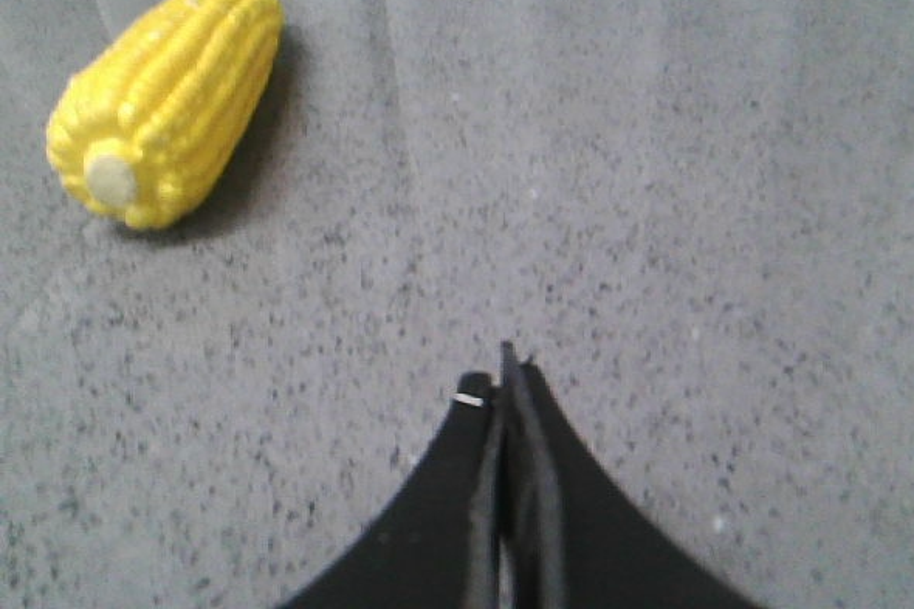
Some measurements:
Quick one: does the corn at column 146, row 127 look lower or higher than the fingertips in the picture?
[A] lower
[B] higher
B
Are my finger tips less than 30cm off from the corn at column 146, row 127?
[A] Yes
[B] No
A
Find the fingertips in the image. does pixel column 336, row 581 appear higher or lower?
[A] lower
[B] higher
A
